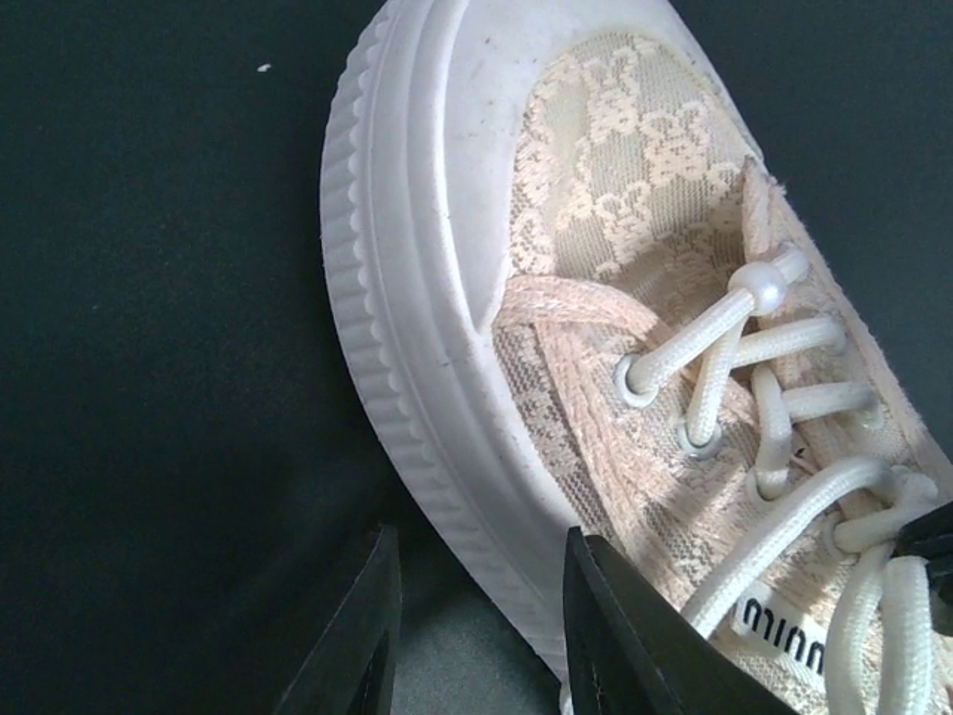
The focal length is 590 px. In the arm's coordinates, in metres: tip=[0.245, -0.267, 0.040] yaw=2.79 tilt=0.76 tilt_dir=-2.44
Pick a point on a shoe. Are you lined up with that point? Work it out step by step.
Shoe: pixel (600, 334)
Going straight down, the gripper lands at: (427, 548)
Offset right in the image ≈ 0.014 m
Offset up in the image ≈ 0.037 m
Image right, in the arm's axes = (cos(yaw), sin(yaw)) = (cos(2.79), sin(2.79)) = (-0.939, 0.344)
Image up, in the arm's axes = (-sin(yaw), cos(yaw)) = (-0.344, -0.939)
Move = offset right × image right + offset up × image up = 0.014 × (-0.939, 0.344) + 0.037 × (-0.344, -0.939) = (-0.026, -0.030) m
New position = tip + move = (0.245, -0.267) + (-0.026, -0.030) = (0.219, -0.297) m
Length of the move = √((-0.026)² + (-0.030)²) = 0.040 m
Lined up (within 0.02 m)? 0.040 ≥ 0.02, so no
